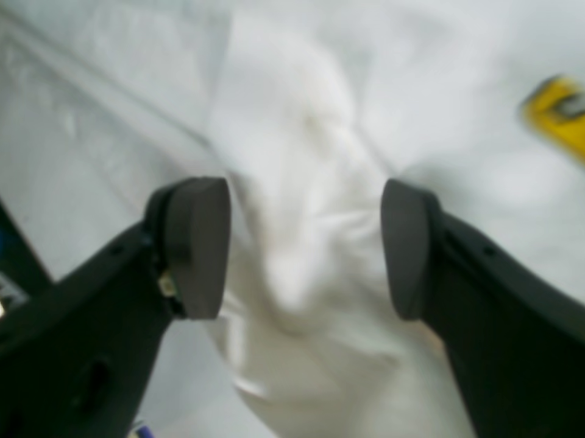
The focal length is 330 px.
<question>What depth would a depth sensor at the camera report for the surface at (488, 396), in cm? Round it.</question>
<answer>7 cm</answer>
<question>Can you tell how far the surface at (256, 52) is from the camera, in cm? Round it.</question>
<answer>21 cm</answer>
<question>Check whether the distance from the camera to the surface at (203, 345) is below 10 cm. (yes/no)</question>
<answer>No</answer>
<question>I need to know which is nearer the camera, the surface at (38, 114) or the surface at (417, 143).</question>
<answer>The surface at (417, 143)</answer>
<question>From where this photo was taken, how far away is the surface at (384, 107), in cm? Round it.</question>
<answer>18 cm</answer>
